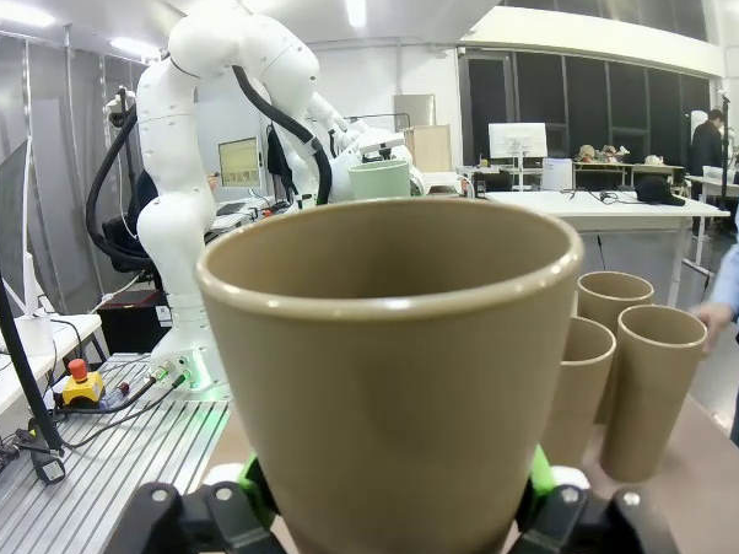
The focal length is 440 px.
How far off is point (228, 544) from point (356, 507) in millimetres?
29

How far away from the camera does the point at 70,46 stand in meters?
3.212

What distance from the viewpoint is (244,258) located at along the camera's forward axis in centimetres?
9.6

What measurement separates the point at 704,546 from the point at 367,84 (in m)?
6.196

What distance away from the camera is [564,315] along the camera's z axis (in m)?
0.069

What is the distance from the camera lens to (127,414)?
76.2cm

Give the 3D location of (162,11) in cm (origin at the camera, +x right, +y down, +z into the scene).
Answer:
(-210.5, -273.9, 356.7)

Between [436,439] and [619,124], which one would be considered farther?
[619,124]

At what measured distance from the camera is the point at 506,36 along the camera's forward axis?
522.1 cm

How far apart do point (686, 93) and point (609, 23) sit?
1567 mm

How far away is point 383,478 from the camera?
68 millimetres

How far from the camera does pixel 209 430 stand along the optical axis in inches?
28.42

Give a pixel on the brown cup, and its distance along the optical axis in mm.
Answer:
(392, 372), 60 mm

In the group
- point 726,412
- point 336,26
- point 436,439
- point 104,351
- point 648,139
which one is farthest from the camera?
point 648,139

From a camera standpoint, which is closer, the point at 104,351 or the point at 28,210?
the point at 104,351

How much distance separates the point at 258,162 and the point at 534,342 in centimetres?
327.8

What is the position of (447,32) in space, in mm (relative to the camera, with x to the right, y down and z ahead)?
(1051, -3300, 5227)

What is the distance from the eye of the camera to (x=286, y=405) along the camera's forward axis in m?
0.066
